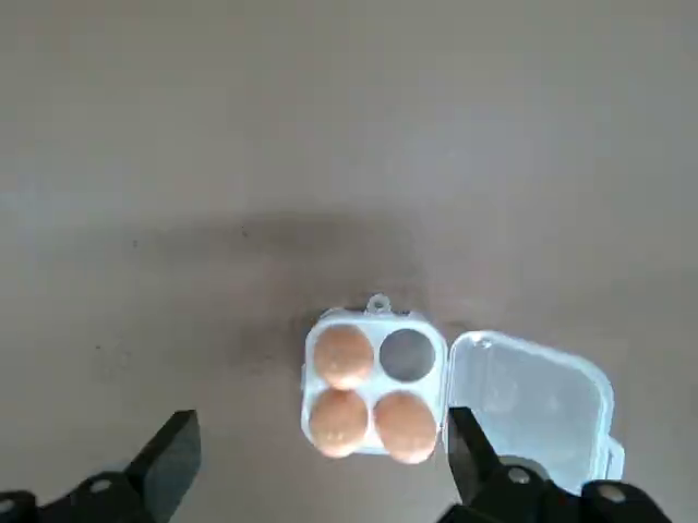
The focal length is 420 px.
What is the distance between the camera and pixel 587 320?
1.076 feet

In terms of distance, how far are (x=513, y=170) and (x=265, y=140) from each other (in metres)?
0.19

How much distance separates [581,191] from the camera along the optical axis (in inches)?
12.41

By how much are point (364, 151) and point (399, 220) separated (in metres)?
0.06

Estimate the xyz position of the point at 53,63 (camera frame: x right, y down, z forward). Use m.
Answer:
(-0.222, -0.150, 0.313)

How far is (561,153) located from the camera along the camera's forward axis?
1.023 ft

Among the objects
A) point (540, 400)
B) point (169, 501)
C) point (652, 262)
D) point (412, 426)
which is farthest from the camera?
point (652, 262)

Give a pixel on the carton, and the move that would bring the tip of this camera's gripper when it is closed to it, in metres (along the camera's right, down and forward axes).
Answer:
(373,381), offset (0.025, 0.032, 0.154)

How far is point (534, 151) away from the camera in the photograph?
31.2 centimetres

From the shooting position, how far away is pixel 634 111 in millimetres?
307

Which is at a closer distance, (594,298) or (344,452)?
(344,452)

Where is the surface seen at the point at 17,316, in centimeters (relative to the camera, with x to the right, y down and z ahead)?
(-27.0, 4.3, 34.0)

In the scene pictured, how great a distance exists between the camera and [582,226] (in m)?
0.32

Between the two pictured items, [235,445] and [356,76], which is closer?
[356,76]

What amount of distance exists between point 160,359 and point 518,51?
36.2 cm

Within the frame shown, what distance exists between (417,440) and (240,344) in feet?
0.50

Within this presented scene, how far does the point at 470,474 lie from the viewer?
111 mm

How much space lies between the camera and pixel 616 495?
8.8cm
